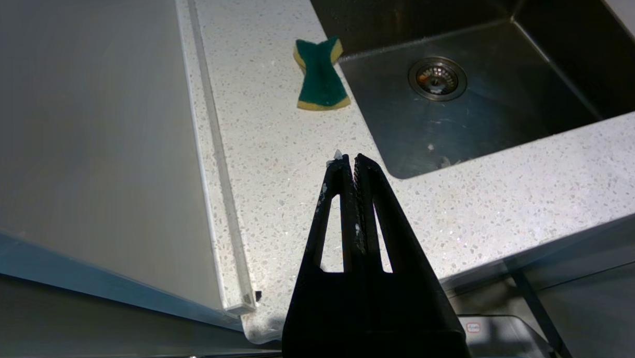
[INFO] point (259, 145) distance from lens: 0.36 m
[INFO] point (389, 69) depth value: 0.69 m
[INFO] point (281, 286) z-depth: 0.29 m
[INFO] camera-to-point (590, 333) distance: 0.77 m
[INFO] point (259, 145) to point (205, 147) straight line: 0.06 m
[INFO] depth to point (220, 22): 0.45 m
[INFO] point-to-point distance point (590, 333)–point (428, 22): 0.80 m
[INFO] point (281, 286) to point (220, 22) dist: 0.35 m
